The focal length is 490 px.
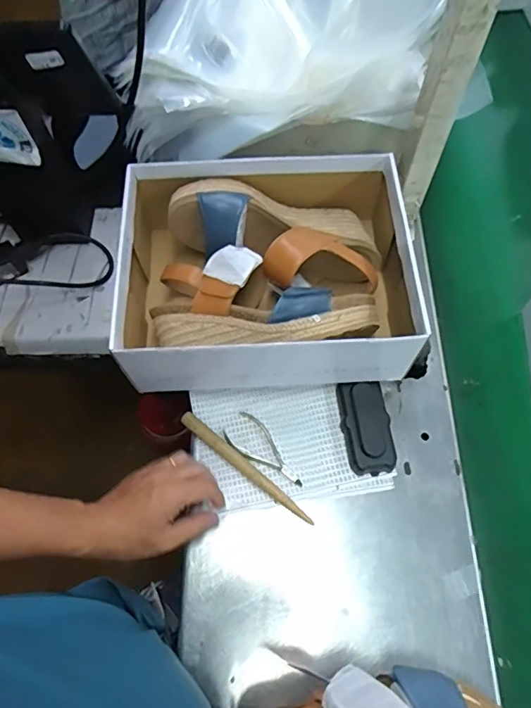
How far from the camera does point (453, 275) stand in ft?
2.199

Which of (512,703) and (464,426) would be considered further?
(464,426)

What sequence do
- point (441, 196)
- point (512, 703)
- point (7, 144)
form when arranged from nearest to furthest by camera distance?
point (512, 703) → point (7, 144) → point (441, 196)

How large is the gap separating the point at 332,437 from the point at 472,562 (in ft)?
0.606

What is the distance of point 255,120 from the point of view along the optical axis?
0.594 metres

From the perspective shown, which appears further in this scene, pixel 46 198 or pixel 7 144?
pixel 46 198

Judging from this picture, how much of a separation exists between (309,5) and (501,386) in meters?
0.632

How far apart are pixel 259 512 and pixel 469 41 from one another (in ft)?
1.644

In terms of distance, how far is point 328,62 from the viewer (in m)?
0.615

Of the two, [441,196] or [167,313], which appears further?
[441,196]

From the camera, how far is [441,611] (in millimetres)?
475

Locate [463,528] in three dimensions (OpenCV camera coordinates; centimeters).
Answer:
(20.4, 18.0, 50.6)

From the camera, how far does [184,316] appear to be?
521 mm

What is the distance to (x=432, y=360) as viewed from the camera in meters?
0.589

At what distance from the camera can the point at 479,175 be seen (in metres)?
0.736

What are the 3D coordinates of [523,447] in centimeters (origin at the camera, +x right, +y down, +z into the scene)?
(29.2, 10.6, 55.5)

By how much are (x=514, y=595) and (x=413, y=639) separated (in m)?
0.119

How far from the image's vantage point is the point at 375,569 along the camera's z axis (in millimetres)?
496

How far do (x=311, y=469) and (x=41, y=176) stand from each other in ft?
1.980

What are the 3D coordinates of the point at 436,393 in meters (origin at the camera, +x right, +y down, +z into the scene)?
(0.199, 0.046, 0.570)

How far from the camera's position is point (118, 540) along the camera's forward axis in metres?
0.420

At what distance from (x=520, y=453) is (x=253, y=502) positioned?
0.306 meters

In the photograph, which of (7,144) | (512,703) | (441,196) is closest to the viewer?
(512,703)
